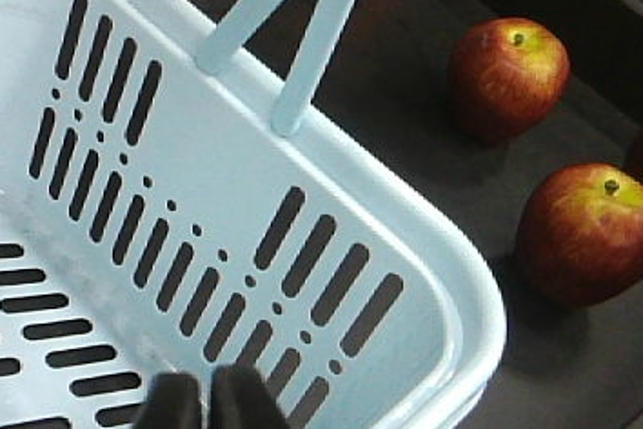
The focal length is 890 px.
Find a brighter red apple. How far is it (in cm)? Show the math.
Pixel: (593, 226)
Endpoints: (534, 288), (640, 182)
Size in the image = √((640 − 534)² + (288 − 182)²) = 150 px
True size ≈ 8.2 cm
Depth = focal length × true size ÷ size in the image = 890 × 8.2 ÷ 150 = 48.7 cm
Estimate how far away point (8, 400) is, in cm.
38.8
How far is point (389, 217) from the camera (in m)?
0.329
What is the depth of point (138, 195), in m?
0.420
